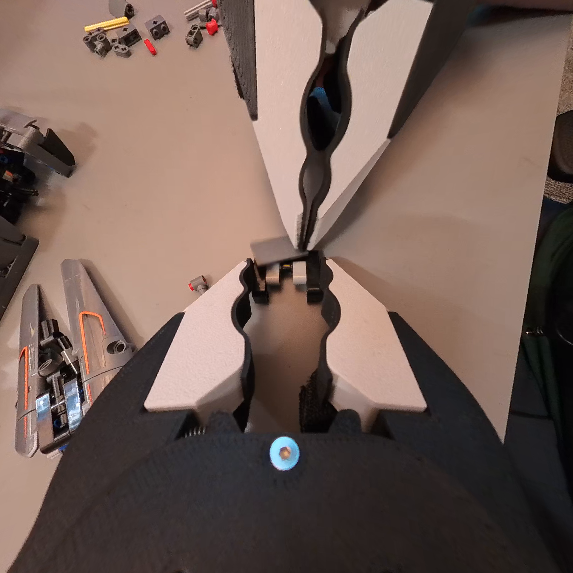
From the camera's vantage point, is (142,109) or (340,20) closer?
(340,20)

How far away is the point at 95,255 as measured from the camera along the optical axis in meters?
0.167

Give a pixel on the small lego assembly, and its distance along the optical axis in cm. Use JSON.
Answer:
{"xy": [300, 273], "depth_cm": 13.9}

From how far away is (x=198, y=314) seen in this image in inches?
3.60

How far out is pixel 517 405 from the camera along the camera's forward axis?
177mm

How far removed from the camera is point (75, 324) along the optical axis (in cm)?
14.1

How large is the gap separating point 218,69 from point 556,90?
0.818 ft

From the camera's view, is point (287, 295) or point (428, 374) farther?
point (287, 295)

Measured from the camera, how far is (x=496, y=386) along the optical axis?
0.426 ft

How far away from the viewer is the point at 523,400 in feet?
0.582

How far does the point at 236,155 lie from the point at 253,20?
0.094 metres

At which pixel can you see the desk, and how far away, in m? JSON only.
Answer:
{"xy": [173, 173], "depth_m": 0.178}

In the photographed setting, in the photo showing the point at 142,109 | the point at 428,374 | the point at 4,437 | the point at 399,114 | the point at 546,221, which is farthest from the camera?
the point at 546,221

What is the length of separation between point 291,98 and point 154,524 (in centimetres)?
13.2

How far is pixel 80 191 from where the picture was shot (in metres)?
0.180

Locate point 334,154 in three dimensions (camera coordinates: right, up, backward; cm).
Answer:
(2.1, 5.9, -10.8)

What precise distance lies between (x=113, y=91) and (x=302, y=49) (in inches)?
7.91

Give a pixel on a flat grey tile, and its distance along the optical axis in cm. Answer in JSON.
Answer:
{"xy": [277, 249], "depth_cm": 14.5}

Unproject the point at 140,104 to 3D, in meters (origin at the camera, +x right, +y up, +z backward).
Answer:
(-0.119, 0.148, -0.195)

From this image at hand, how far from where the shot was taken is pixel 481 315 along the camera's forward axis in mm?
139
